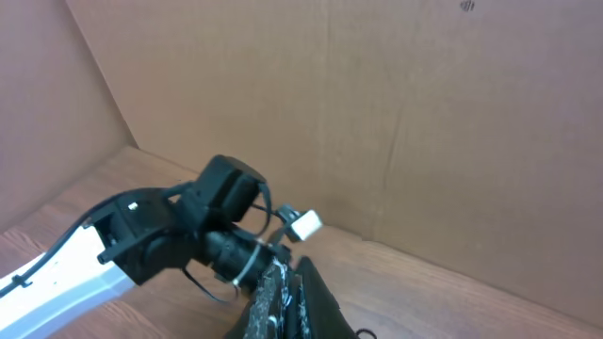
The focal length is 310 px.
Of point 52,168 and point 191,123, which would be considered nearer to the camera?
point 191,123

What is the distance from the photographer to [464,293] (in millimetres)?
621

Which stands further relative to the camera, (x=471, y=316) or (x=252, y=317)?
(x=471, y=316)

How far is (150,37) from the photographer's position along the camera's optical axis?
663mm

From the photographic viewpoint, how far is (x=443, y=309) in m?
0.600

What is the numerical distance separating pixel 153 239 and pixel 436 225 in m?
0.518

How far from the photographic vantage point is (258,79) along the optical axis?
1.933 ft

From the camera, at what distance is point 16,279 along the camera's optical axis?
0.254m

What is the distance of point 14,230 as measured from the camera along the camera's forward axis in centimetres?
81.3

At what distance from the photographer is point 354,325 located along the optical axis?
0.590 meters

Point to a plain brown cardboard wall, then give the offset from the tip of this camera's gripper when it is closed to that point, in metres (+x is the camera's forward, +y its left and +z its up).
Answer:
[424, 113], offset (0.373, -0.193, 0.119)

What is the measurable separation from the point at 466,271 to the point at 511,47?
0.468 meters

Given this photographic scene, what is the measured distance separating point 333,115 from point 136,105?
62.2 centimetres

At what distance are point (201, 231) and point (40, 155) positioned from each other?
806 millimetres

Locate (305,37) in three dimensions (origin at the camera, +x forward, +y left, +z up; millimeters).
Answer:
(485, -11, 208)

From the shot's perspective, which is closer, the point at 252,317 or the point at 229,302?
the point at 252,317

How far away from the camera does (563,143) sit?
39.8 cm

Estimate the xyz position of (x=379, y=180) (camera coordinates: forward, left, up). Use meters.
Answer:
(0.601, -0.158, -0.024)
